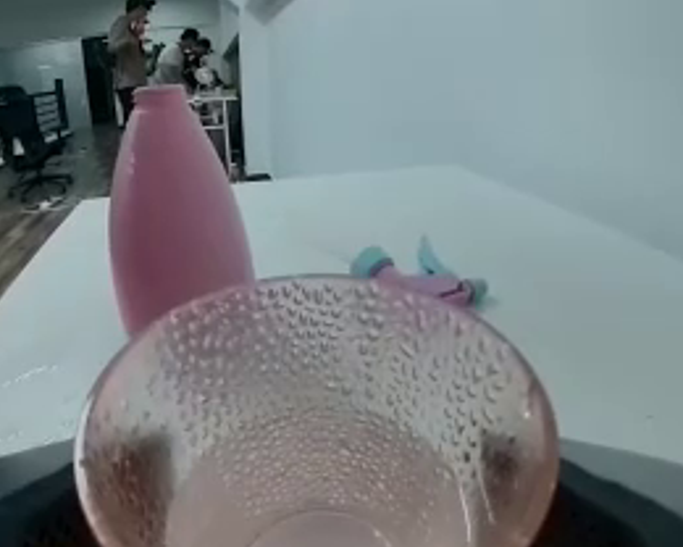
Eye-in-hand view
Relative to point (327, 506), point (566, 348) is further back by 12.8 centimeters.
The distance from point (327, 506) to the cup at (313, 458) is 1.8 centimeters.
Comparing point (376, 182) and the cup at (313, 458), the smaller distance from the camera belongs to the cup at (313, 458).
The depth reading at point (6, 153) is 273.8 centimeters.
